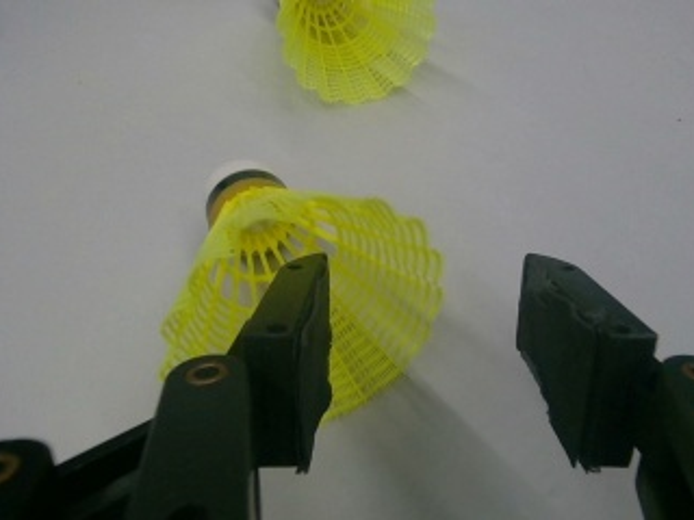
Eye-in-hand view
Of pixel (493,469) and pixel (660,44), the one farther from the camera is pixel (660,44).
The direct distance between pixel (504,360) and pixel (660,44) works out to 8 in.
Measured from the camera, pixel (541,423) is 5 in away.
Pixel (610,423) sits 3 in from the camera.
